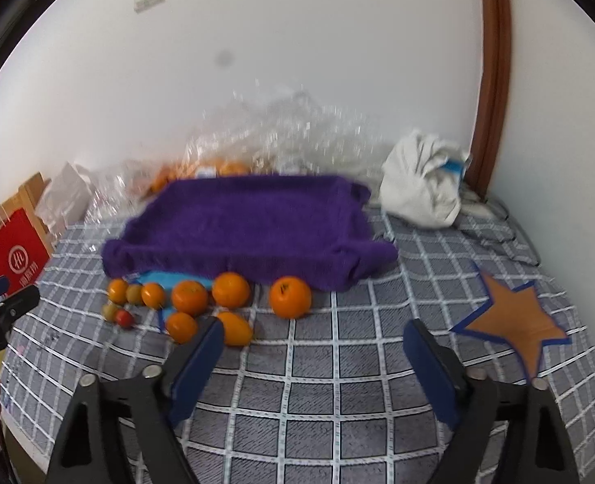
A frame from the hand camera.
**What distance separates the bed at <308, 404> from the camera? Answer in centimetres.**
17.4 cm

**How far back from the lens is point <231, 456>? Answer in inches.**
5.4 in

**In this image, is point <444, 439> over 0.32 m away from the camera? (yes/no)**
No

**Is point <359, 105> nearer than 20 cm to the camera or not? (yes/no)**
No

